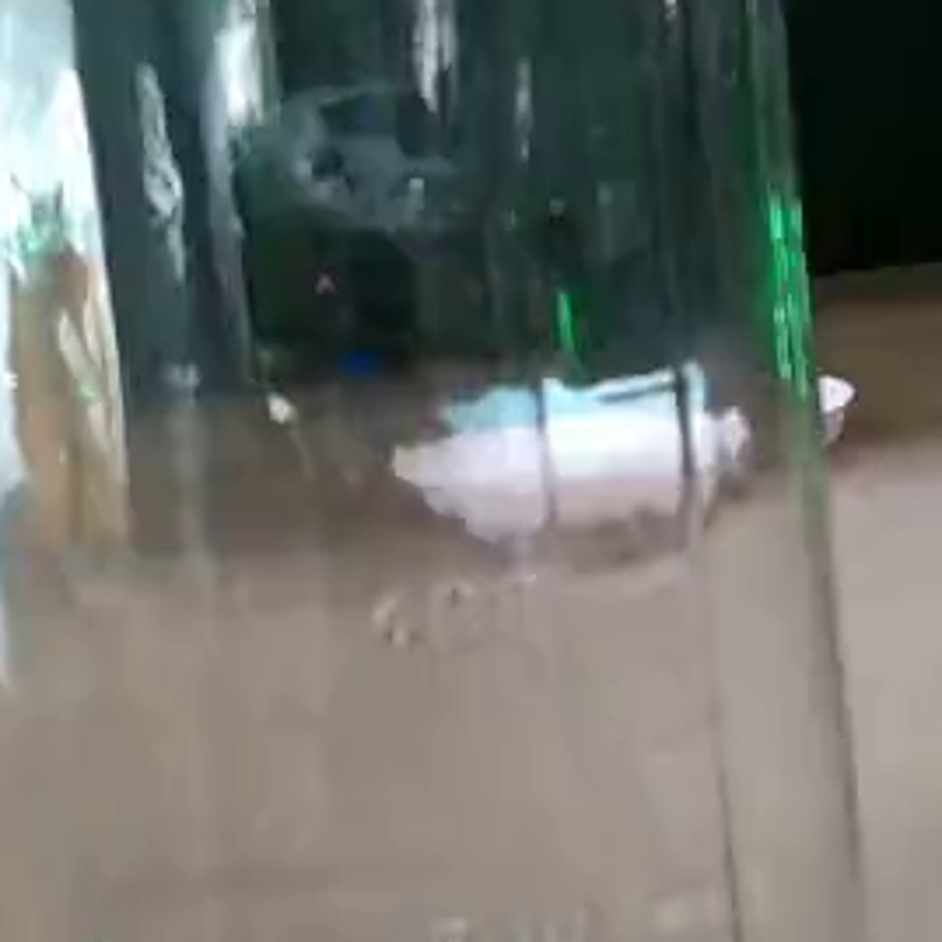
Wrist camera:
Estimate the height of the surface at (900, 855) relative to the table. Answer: 0.0 inches
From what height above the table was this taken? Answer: 4.6 inches
